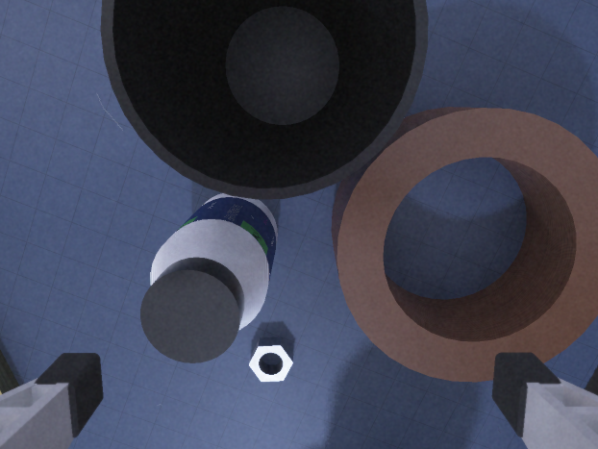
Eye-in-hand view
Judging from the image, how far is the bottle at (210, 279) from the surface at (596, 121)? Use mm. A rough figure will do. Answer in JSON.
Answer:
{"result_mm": 197}
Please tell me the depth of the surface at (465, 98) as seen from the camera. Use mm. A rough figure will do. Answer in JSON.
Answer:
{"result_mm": 242}
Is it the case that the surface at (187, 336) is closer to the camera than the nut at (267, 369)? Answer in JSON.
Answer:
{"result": true}
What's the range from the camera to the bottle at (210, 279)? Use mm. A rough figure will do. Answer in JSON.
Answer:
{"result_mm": 155}
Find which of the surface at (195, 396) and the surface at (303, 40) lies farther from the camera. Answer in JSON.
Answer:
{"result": "surface at (195, 396)"}
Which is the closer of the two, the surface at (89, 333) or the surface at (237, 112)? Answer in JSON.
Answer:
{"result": "surface at (237, 112)"}
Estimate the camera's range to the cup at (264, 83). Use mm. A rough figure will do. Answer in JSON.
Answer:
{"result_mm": 237}
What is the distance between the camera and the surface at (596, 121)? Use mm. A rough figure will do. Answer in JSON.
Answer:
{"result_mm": 243}
